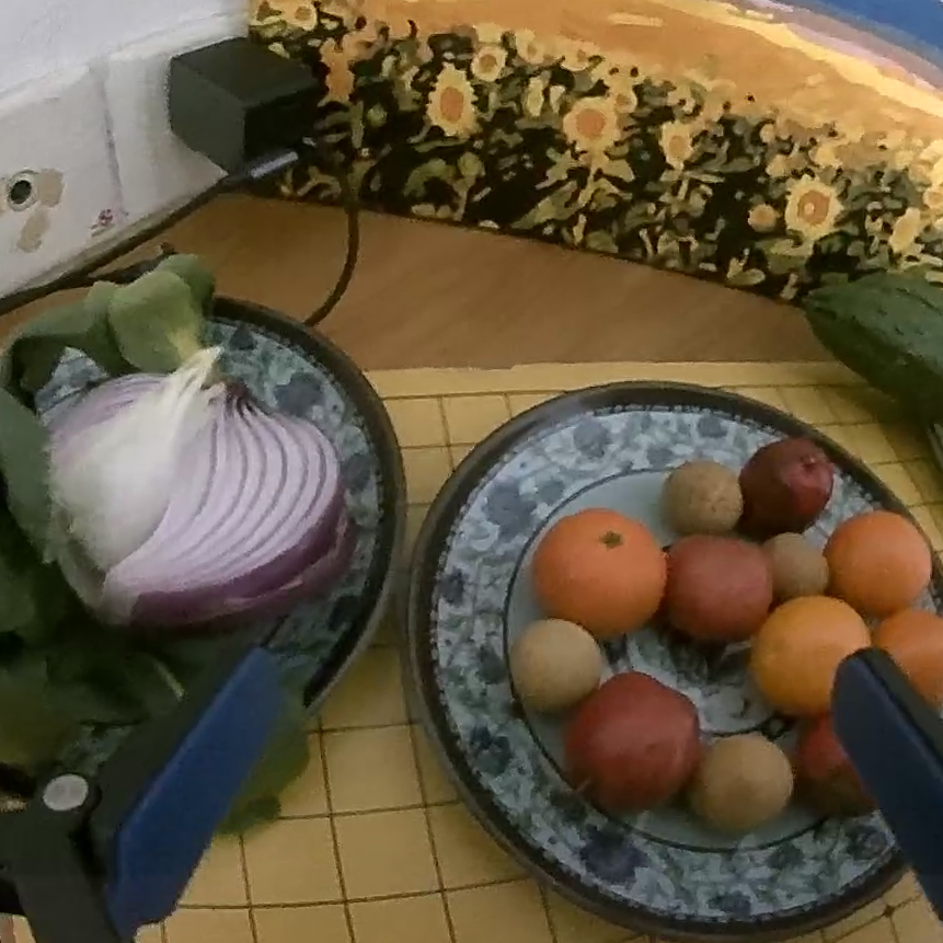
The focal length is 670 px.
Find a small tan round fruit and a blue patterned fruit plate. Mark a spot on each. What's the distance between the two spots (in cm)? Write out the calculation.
Small tan round fruit: at (558, 660), depth ≈ 15.5 cm
Blue patterned fruit plate: at (662, 874), depth ≈ 13.7 cm
Offset in the image plane ≈ 5.8 cm
Depth offset = 15.5 − 13.7 = 1.8 cm
Straight-line distance = √(offset in the image plane² + depth offset²) = √(5.8² + 1.8²) = 6.1 cm
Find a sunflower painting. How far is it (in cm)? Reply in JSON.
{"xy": [777, 3], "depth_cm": 22.0}
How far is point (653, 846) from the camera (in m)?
0.14
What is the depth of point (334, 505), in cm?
14.0
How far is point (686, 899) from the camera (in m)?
0.13
